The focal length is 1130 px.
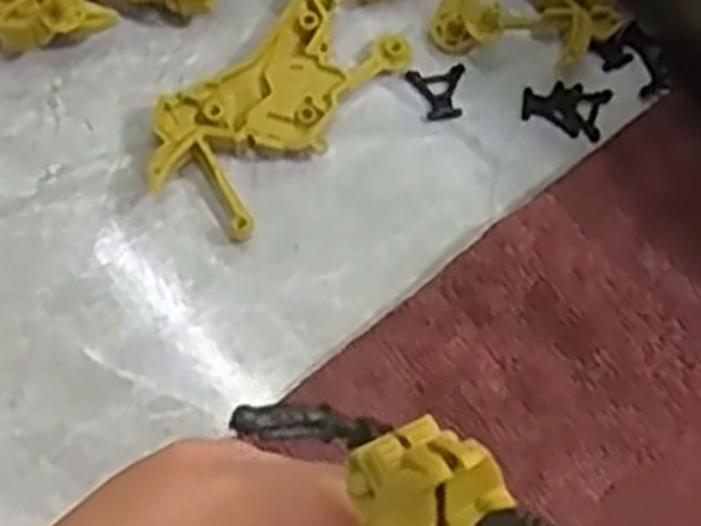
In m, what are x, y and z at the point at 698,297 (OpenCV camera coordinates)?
(0.111, 0.011, 0.356)

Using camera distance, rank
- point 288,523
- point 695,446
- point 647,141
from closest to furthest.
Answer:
point 288,523 < point 695,446 < point 647,141

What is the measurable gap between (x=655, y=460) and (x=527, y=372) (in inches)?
1.81

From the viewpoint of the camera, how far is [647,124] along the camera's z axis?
1.246 ft

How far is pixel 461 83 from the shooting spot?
0.393m

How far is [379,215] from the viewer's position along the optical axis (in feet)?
1.230

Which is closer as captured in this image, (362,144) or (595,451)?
(595,451)

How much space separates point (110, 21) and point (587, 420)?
8.06 inches

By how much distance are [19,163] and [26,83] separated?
3.2cm

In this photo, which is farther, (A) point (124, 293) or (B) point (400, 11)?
(B) point (400, 11)

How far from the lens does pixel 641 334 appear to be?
349mm

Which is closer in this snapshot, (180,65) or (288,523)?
(288,523)

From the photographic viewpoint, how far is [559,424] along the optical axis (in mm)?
343

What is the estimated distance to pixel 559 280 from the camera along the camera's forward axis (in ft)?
1.161

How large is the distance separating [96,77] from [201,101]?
0.139 ft

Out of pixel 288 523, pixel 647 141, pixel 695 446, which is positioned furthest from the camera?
pixel 647 141

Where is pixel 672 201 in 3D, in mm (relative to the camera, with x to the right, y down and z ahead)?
(107, -20, 372)

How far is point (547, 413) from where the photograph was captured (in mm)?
344

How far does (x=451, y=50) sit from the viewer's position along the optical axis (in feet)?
1.300

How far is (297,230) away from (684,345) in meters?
0.129

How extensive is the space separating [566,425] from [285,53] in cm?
15.4

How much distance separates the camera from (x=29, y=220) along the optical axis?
1.225ft

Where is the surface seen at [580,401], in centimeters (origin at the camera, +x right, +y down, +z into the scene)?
(7.0, 4.2, 34.4)
